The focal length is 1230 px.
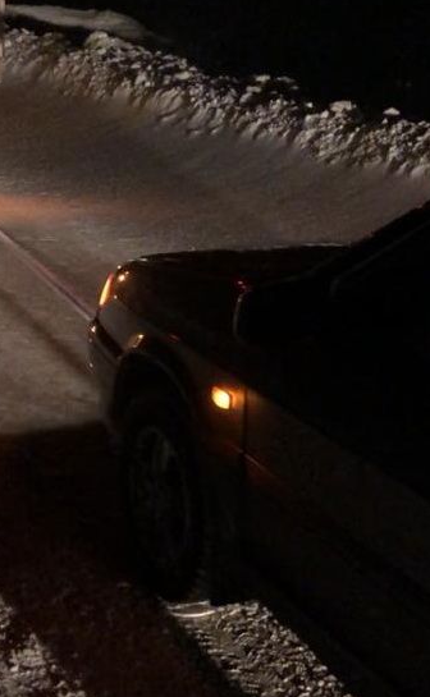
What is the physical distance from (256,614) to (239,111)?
1065cm

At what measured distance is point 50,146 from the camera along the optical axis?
48.0 feet

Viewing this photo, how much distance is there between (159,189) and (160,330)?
824 centimetres

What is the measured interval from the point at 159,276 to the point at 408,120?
9484 mm

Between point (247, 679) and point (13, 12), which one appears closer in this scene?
point (247, 679)

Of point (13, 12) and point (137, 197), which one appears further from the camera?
point (13, 12)

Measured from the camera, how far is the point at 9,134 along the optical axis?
15.1 meters

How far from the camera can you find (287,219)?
1135 cm

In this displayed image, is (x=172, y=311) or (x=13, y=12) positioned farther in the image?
(x=13, y=12)

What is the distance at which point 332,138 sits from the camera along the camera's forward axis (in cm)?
1305

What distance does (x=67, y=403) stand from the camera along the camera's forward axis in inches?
246

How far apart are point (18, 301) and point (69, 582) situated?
3714 mm

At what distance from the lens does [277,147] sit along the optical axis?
1332cm

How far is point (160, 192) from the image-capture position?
12.3 meters

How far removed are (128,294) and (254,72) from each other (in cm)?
2269

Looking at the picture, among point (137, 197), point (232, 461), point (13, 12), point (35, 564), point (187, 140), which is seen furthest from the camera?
point (13, 12)

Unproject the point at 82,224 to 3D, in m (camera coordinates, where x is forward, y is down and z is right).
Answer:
(10.52, -1.07, -1.14)

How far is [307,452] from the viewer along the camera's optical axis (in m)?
3.38

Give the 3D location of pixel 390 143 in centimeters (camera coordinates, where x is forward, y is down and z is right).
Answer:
(1261, -209, 179)

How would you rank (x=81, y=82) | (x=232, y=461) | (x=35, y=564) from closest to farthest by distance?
(x=232, y=461)
(x=35, y=564)
(x=81, y=82)

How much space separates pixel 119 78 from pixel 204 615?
1313 centimetres

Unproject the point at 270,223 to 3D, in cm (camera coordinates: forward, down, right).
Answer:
(1120, -114, 50)

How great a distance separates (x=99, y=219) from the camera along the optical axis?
10815 millimetres
